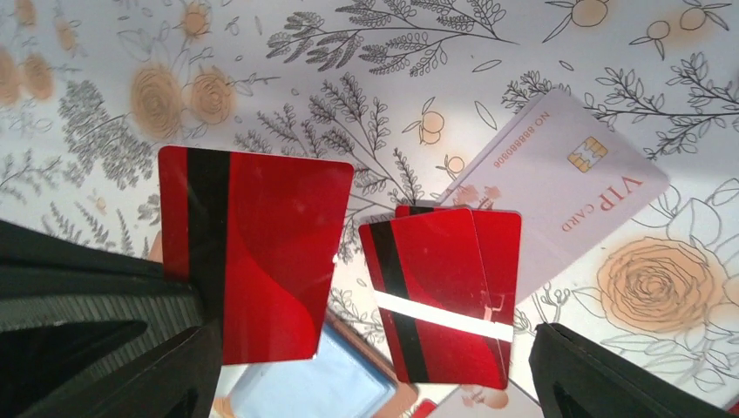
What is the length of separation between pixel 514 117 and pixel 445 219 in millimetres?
50

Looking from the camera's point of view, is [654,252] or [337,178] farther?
[654,252]

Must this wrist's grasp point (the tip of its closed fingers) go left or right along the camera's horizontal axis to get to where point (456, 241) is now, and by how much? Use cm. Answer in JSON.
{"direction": "right", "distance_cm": 3.5}

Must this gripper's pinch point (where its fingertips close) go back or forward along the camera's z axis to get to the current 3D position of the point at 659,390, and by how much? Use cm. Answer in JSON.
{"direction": "back", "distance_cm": 3.6}

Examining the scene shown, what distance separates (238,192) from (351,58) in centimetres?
8.9

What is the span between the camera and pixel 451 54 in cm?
14.9

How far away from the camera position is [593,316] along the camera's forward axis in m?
0.152

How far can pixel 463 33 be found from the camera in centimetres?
14.5

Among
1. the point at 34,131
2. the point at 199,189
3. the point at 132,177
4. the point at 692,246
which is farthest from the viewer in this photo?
the point at 34,131

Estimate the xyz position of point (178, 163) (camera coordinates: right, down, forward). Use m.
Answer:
(-0.052, -0.013, 0.101)

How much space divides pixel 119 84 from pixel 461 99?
0.657ft

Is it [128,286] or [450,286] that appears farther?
[450,286]

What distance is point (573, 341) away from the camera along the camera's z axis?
7.9cm

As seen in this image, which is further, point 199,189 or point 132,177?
point 132,177

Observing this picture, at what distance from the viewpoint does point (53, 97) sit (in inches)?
9.62

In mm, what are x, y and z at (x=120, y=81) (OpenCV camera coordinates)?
(-148, -77, 219)

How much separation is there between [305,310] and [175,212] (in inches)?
2.12

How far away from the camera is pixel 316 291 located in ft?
0.423

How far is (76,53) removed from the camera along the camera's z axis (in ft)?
0.745

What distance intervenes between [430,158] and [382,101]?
32 millimetres

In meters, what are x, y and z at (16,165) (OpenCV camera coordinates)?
(-0.266, -0.035, 0.278)

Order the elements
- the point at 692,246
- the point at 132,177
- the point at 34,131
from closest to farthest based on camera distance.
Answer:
the point at 692,246
the point at 132,177
the point at 34,131

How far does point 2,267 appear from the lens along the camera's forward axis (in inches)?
3.83

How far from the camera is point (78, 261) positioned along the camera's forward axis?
0.110 m

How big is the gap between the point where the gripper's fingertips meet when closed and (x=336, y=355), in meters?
0.109

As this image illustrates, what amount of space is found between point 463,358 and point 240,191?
130 mm

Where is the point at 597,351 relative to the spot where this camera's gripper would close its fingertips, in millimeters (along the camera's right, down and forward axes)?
(43, -6, -22)
